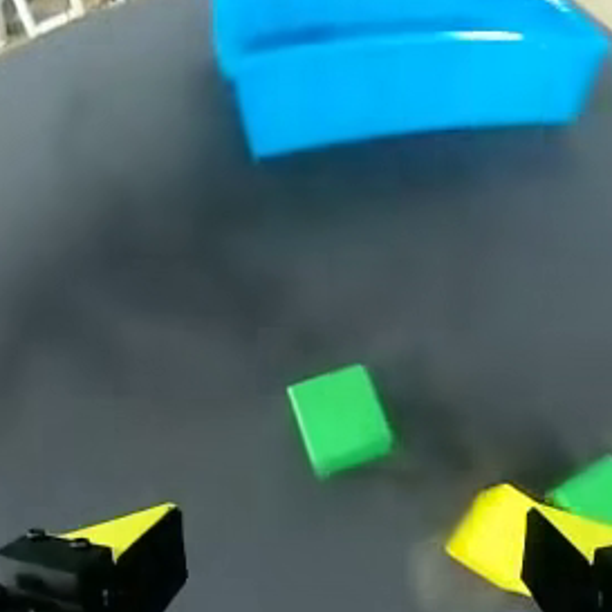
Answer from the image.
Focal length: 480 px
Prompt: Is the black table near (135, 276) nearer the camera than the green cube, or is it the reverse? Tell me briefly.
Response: The green cube, by the look of it.

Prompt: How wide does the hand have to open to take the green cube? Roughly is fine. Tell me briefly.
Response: Best guess: 3 cm.

